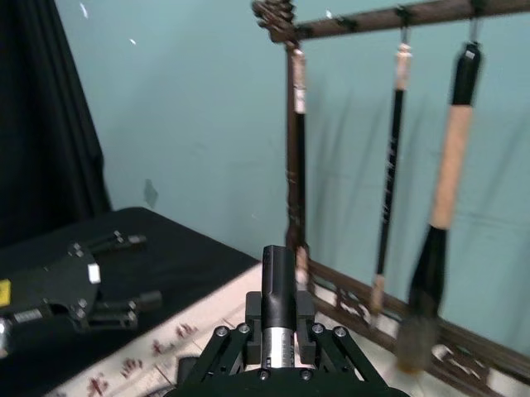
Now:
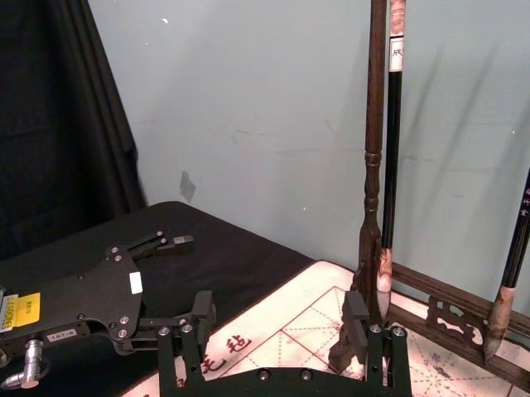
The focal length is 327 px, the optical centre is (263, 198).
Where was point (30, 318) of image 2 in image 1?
[1, 302]
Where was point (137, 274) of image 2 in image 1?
[96, 266]
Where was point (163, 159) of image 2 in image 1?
[128, 166]
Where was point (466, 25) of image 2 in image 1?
[367, 75]
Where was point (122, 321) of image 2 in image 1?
[81, 304]
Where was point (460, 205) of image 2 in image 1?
[369, 215]
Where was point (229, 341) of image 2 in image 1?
[178, 328]
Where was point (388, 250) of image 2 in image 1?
[302, 247]
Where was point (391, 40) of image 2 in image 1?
[295, 90]
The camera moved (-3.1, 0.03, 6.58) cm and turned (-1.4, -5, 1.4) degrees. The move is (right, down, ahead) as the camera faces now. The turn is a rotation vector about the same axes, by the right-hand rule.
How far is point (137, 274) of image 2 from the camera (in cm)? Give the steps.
In image 1: (96, 266)
Lens distortion: small
Without the rotation = (96, 266) rotated by (1.4, 5, -1.4) degrees = (133, 259)
Disparity in y = 259 − 274 = -15 px
Pixels from centre = 259 − 198 = 61 px
Depth = (focal length × move down − pixels from centre × move ahead) / disparity = (327 × 0.03 − 61 × 6.58) / (-15) = (9.81 − 401.38) / (-15) = -391.57 / (-15) = 26.1 cm
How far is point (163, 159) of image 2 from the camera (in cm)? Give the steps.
In image 1: (128, 166)
Lens distortion: small
Without the rotation = (128, 166) rotated by (1.4, 5, -1.4) degrees = (159, 162)
Disparity in x = 159 − 163 = -4 px, too small to triangulate
Estimated depth ≈ 76.1 cm
